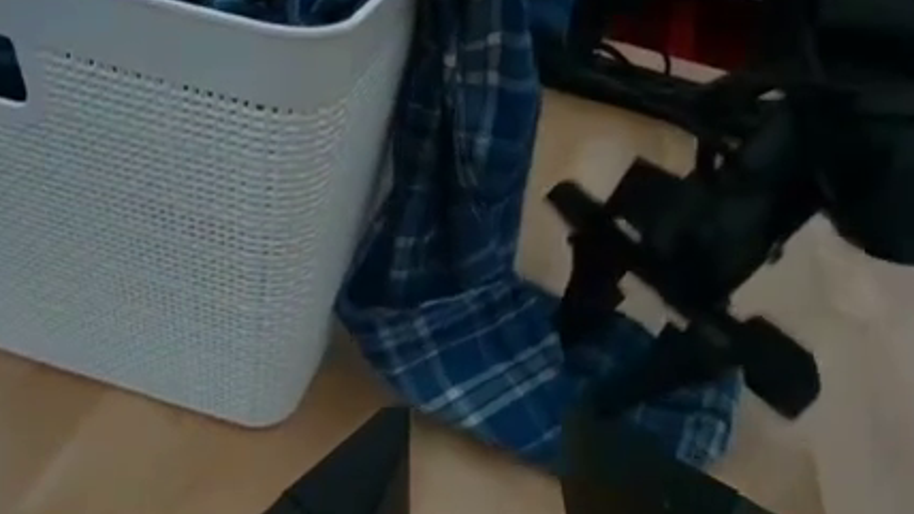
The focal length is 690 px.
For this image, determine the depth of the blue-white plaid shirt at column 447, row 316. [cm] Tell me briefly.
Roughly 36.2 centimeters.
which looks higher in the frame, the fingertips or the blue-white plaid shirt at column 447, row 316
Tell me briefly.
In the frame, the blue-white plaid shirt at column 447, row 316 appears higher than the fingertips.
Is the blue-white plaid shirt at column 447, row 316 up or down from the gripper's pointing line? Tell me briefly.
Shift down.
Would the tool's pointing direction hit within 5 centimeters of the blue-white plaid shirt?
No.
